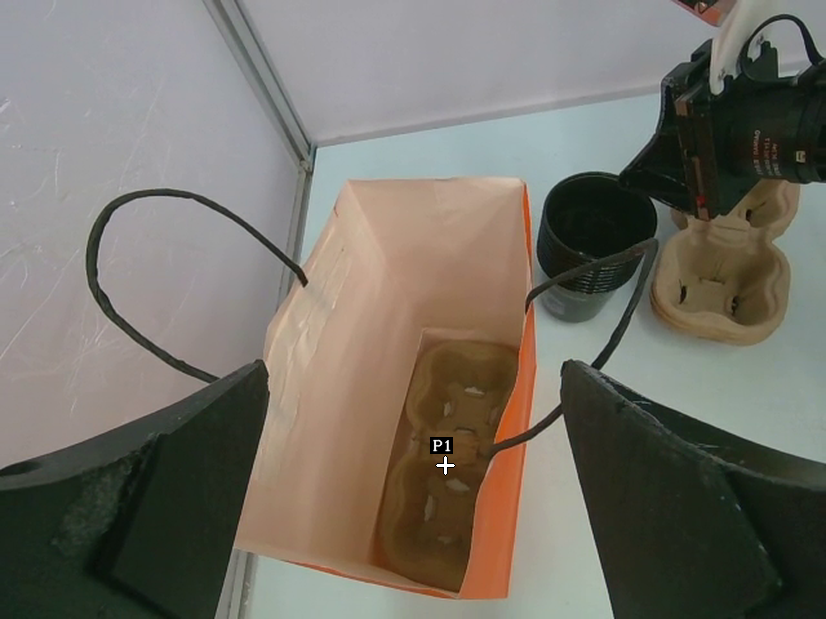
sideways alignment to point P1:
27 mm to the right
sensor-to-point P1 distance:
448 mm
